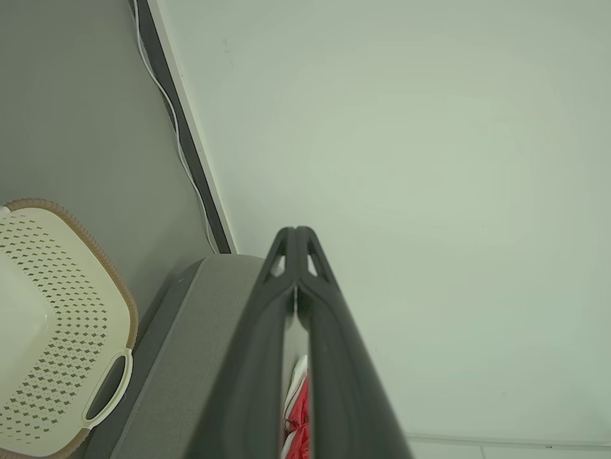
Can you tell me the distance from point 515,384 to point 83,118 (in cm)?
166.4

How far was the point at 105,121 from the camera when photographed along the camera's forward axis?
0.58 meters

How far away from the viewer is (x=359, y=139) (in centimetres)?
77.8

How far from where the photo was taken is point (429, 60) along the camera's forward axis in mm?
652

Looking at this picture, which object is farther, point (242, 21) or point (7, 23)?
point (242, 21)

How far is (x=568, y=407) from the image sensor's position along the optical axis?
131.8cm

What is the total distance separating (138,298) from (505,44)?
927 millimetres

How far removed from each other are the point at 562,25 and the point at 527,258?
0.58 metres

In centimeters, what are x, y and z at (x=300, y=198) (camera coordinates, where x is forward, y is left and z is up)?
(90.6, 1.4, 9.0)

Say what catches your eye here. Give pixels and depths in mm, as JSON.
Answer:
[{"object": "basket", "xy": [4, 326], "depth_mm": 394}]

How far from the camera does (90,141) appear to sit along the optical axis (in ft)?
1.79

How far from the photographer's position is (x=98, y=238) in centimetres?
56.5

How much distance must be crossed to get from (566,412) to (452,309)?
2.801ft

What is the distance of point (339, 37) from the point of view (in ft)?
2.12

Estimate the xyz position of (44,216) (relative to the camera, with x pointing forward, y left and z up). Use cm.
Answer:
(34.2, 31.0, 1.5)

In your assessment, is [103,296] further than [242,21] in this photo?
No

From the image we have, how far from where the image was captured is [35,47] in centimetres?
43.2

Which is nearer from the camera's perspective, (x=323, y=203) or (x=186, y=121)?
(x=186, y=121)
